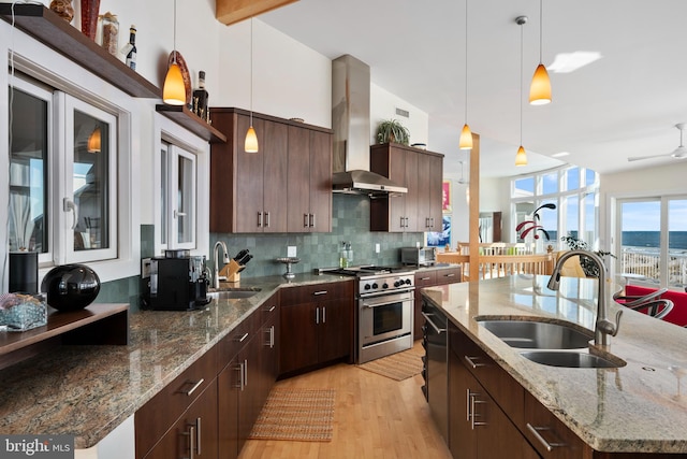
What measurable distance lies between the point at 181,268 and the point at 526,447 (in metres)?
1.93

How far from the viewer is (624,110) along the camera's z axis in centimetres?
463

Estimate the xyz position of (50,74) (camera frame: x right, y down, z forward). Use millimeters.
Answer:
(-1193, -630, 1626)

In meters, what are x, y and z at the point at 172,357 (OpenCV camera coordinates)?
(-0.63, 0.47, 1.47)

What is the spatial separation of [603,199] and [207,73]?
27.4ft

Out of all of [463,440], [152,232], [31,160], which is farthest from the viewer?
[152,232]

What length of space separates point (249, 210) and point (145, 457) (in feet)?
8.10

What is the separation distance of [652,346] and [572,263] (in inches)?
174

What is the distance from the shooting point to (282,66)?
13.5ft

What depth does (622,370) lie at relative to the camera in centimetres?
133

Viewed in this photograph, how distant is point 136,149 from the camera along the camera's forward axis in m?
2.32

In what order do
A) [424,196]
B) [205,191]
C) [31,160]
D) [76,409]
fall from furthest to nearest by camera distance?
[424,196] → [205,191] → [31,160] → [76,409]

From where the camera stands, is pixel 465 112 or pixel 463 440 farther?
pixel 465 112

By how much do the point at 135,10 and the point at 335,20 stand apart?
1966 mm

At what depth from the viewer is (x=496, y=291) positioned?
9.68 ft

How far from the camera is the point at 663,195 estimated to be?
7.34 metres

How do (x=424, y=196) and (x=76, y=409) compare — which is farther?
(x=424, y=196)

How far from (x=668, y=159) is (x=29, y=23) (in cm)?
842

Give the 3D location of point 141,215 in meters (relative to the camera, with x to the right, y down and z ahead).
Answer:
(-1.22, -0.08, 2.39)

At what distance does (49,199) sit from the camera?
5.77 feet

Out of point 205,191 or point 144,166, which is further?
point 205,191

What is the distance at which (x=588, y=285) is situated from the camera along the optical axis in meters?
3.42

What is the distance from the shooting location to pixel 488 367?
5.48 ft
